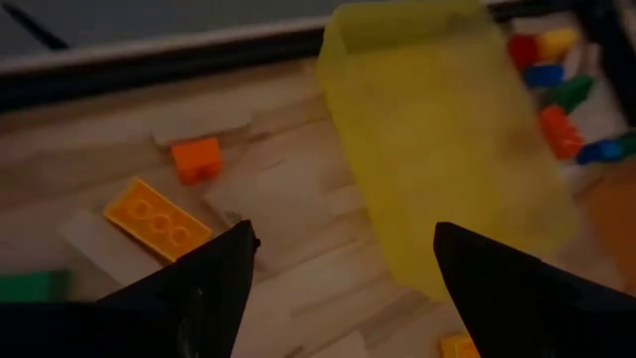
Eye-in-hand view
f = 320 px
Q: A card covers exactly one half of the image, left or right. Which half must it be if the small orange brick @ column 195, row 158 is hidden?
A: Left.
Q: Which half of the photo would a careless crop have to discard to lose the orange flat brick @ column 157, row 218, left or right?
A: Left.
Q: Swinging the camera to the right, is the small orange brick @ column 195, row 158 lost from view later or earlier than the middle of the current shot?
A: Earlier.
